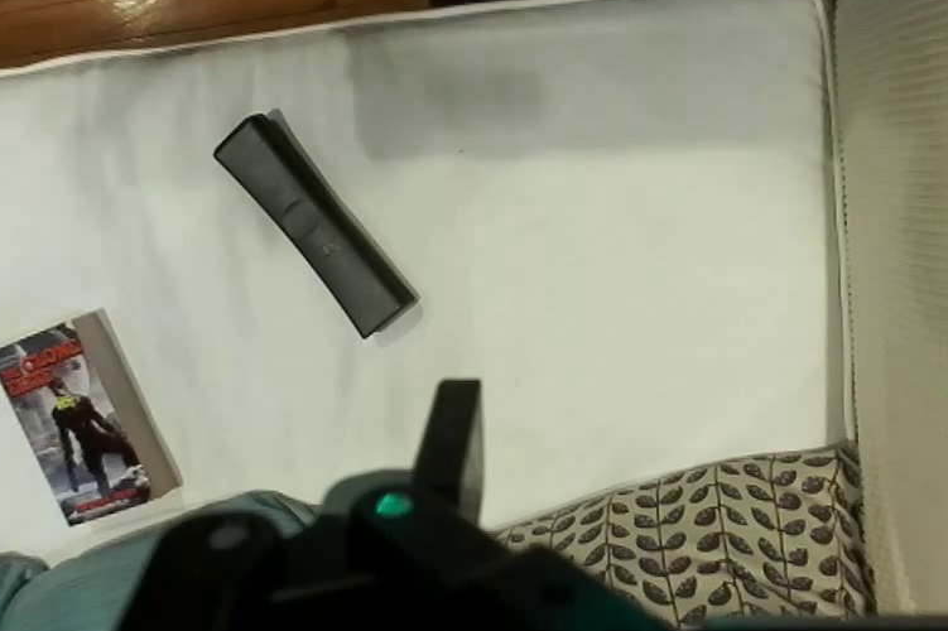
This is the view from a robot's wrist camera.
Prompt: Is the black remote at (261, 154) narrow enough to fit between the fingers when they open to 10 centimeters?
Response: Yes

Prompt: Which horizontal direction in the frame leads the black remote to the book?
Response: Left

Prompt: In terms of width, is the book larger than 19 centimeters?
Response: No

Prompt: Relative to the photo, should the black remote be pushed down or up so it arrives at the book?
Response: Down

